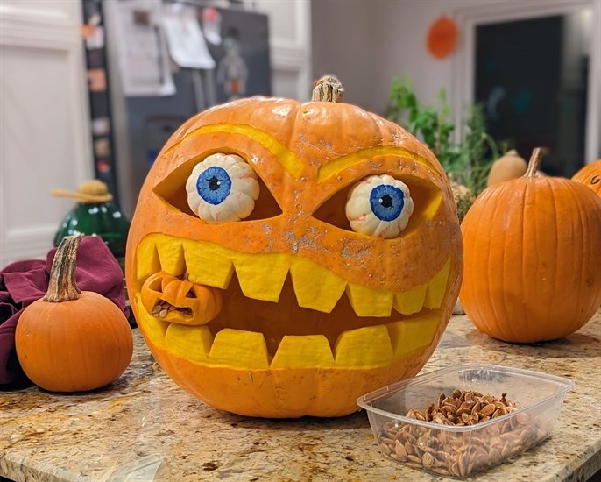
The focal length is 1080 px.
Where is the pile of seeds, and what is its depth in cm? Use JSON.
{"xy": [459, 443], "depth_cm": 93.9}
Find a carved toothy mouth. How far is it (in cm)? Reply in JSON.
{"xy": [283, 323], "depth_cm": 109.5}
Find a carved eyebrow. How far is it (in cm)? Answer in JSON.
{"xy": [255, 137], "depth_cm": 104.5}
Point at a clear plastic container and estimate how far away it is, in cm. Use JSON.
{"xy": [465, 438], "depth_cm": 93.7}
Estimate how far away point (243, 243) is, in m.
1.013
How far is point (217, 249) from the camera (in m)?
1.017
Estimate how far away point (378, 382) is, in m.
1.061
